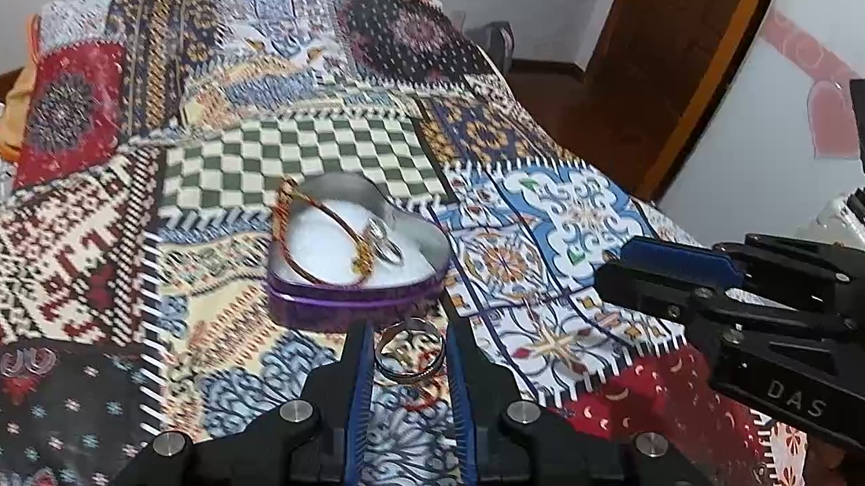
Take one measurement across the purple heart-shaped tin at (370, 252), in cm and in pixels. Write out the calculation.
Actual span ≈ 9.6 cm
Endpoints: (268, 252), (451, 252)
Span in pixels = 451 - 268 = 183 px
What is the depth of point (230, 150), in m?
0.283
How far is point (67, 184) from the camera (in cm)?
23.3
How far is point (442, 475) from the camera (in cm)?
15.1
